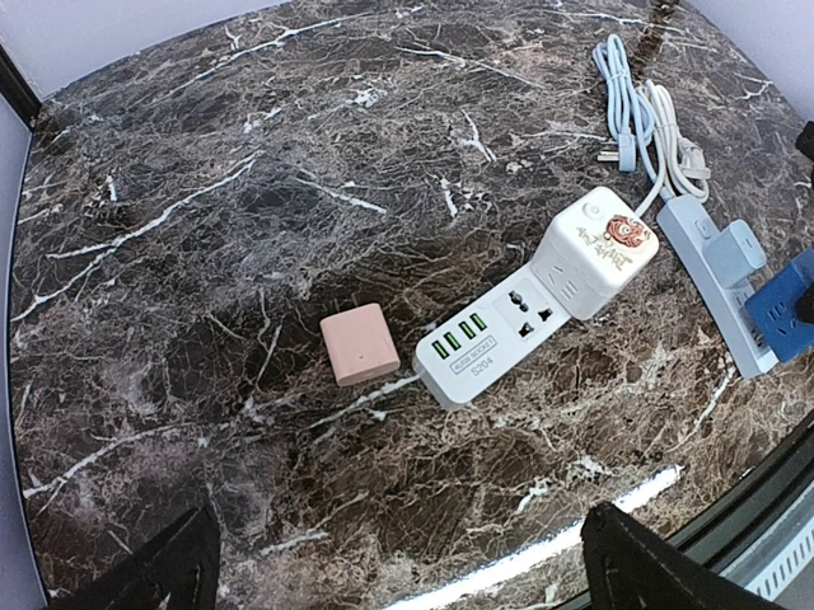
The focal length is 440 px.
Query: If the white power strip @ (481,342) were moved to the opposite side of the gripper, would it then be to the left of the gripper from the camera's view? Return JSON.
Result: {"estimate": "yes"}
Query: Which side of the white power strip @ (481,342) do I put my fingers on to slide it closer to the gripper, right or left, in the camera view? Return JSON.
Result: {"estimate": "right"}
